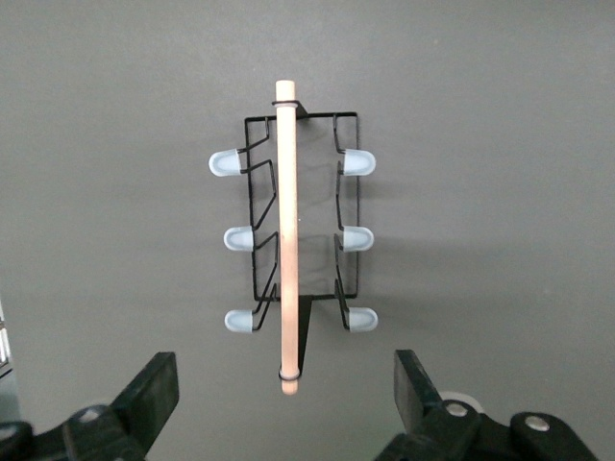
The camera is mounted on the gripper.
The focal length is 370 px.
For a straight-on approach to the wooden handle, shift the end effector 0.008 meters left and 0.158 meters up.
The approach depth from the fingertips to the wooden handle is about 0.113 meters.
